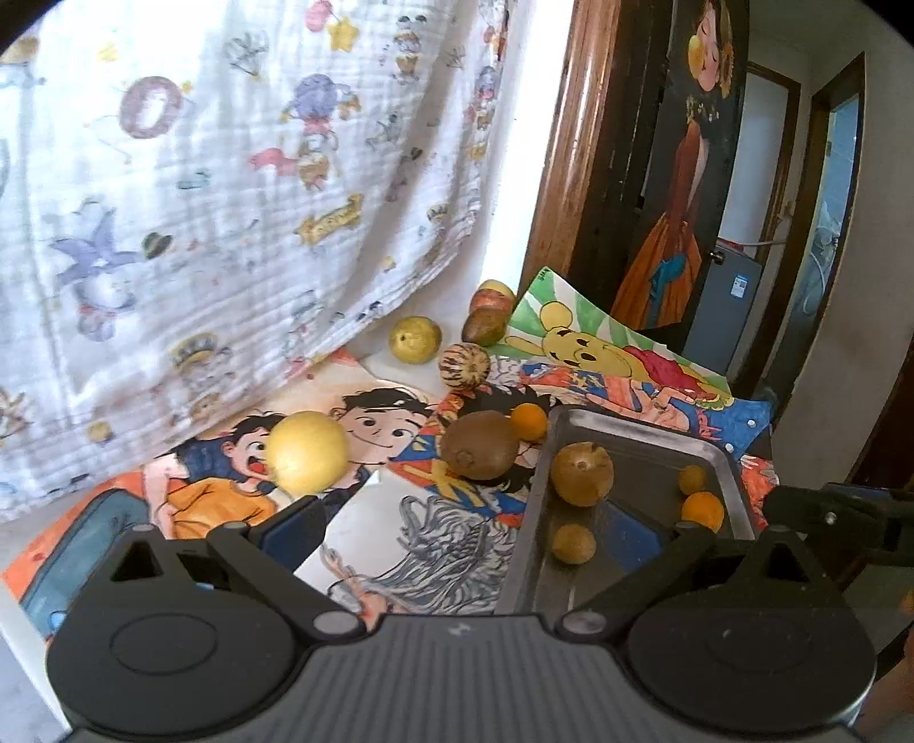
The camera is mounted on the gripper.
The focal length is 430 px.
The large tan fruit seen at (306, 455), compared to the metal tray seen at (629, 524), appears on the left side in the image.
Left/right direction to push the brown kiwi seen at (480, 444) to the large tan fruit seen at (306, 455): left.
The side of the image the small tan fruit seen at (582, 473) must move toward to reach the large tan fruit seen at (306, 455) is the left.
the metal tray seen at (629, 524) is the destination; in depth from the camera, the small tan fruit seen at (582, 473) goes closer
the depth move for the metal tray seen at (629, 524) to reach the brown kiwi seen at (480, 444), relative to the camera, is farther
